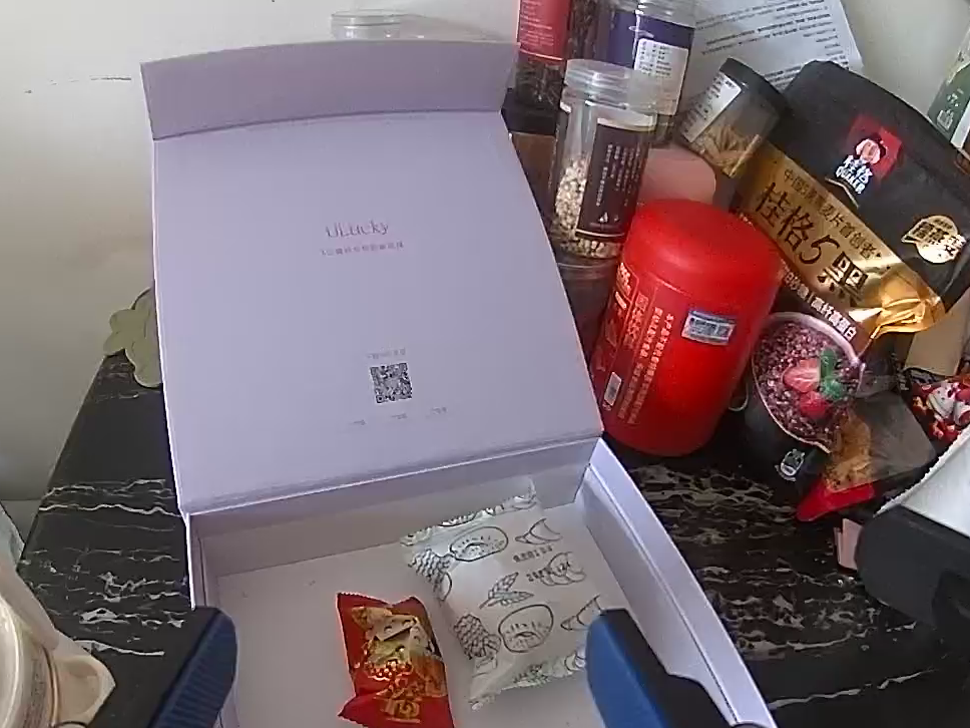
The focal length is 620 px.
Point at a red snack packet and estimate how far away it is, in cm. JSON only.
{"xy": [395, 667], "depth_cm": 25.9}
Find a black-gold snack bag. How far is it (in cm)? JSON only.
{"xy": [885, 224], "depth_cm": 27.2}
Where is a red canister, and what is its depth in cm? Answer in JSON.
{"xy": [695, 278], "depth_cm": 30.6}
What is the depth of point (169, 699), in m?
0.083
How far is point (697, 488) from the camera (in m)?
0.385
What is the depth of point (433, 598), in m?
0.316
